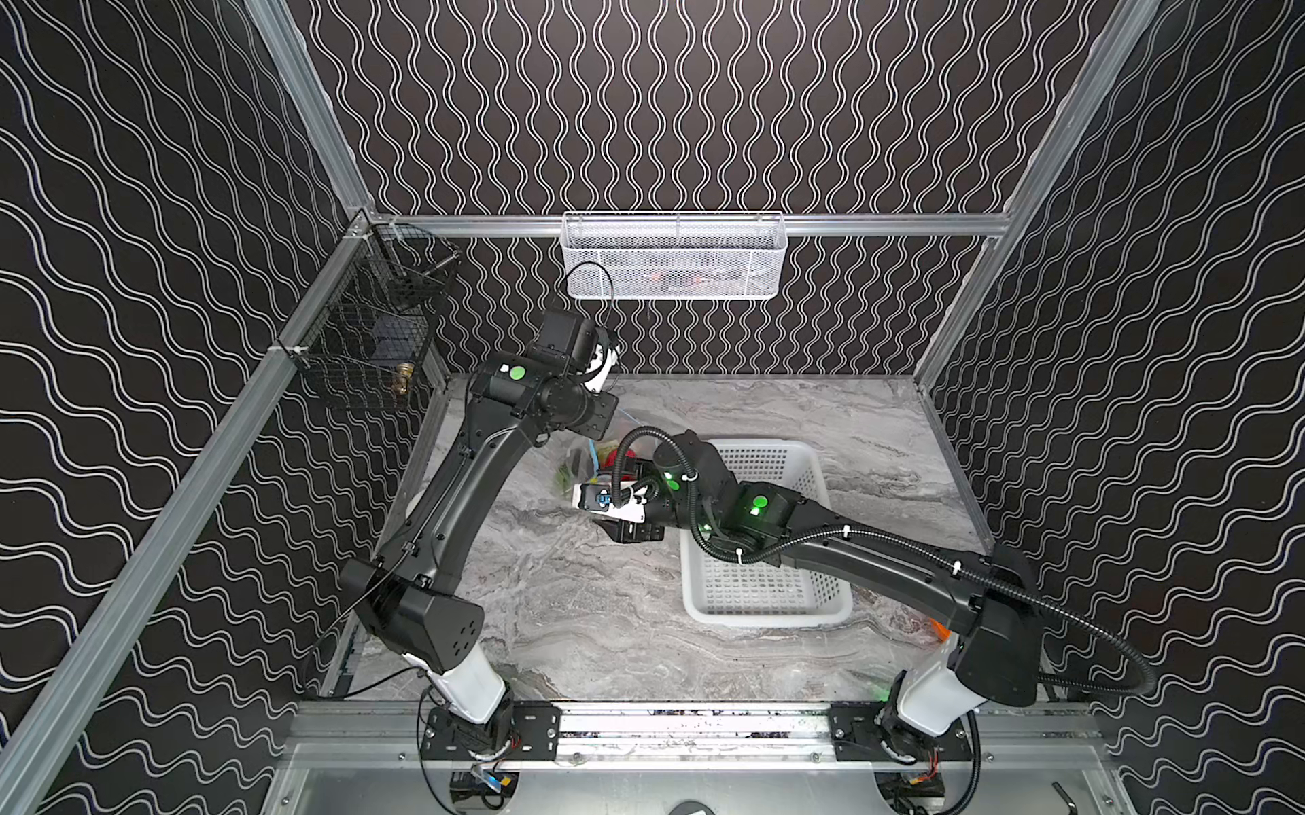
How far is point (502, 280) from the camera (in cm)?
107.8
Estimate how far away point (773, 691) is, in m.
0.798
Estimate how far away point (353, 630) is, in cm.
90.6
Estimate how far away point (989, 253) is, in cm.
98.6
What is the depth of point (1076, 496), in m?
0.805
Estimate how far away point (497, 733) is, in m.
0.664
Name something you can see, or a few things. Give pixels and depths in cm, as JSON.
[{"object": "aluminium base rail", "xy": [593, 738], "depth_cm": 76.2}]
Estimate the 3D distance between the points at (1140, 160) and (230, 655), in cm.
139.0
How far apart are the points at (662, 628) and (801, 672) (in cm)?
23.4
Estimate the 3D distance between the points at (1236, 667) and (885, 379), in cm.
77.7
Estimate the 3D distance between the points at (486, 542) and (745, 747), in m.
0.560
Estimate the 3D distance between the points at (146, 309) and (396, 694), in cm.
61.6
